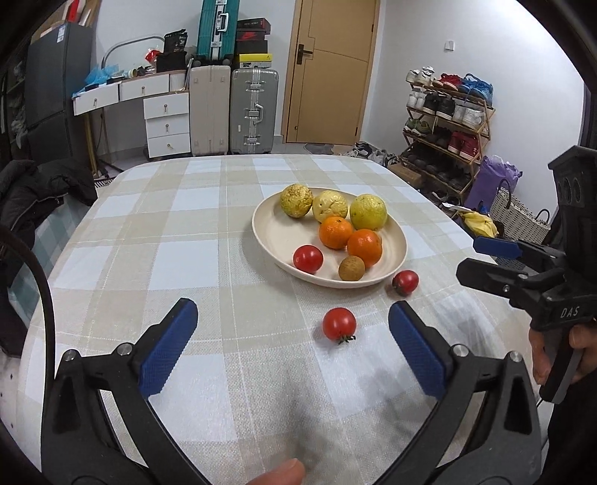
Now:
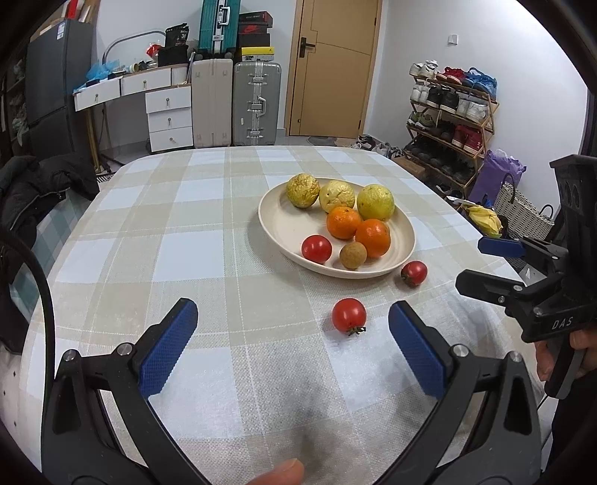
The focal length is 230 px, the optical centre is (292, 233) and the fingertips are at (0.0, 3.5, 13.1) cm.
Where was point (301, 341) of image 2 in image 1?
[292, 349]
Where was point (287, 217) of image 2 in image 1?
[280, 227]
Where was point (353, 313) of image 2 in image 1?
[343, 322]
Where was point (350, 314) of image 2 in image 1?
[340, 323]
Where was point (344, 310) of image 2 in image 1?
[335, 319]
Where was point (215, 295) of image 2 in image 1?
[209, 304]
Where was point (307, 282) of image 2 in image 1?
[299, 291]
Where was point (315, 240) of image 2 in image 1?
[306, 250]
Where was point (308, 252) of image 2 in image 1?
[299, 262]
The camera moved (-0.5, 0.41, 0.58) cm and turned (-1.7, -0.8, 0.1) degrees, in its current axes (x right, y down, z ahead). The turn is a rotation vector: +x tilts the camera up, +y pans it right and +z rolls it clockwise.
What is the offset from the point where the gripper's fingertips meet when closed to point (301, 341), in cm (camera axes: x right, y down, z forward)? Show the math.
Match in image 1: (292, 349)
Lens distortion: small
Corrected for the turn = (292, 349) rotated by (1.7, 0.8, -0.1) degrees = (295, 341)
Disparity in x = 295 − 301 = -6 px, too small to triangulate
Depth ≈ 18.8 cm
Right of the camera ≈ 0.8 cm
Down from the camera ≈ 9.6 cm
From the fingertips = (right, down, depth) − fingertips = (0.8, 9.6, 18.8) − (0.0, 3.5, 13.1) = (0.8, 6.1, 5.7) cm
Between the fingers? no
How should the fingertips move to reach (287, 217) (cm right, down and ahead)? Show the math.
Match in image 1: (280, 227)
Lens distortion: small
Corrected for the turn = (280, 227) rotated by (1.7, 0.8, -0.1) degrees = (283, 220)
Disparity in x = 283 − 287 = -4 px, too small to triangulate
Depth ≈ 31.8 cm
Right of the camera = (x − centre x) × depth ÷ focal length = (287 − 292) × 31.8 ÷ 230 = -0.7 cm
Down from the camera = (y − centre y) × depth ÷ focal length = (217 − 233) × 31.8 ÷ 230 = -2.2 cm
From the fingertips = (right, down, depth) − fingertips = (-0.7, -2.2, 31.8) − (0.0, 3.5, 13.1) = (-0.7, -5.7, 18.7) cm
Between the fingers? no
